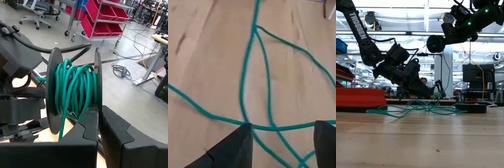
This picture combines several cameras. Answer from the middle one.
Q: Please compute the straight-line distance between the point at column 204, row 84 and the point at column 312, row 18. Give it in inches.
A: roughly 7.0 in
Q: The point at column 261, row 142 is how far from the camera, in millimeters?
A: I'd say 157 mm.
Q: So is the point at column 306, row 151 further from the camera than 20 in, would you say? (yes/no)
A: No
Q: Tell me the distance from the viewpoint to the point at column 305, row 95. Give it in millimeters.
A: Around 200 mm.
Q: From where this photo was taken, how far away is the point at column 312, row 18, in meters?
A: Approximately 0.288 m.
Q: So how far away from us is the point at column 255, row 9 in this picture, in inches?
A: Looks like 10.0 in.
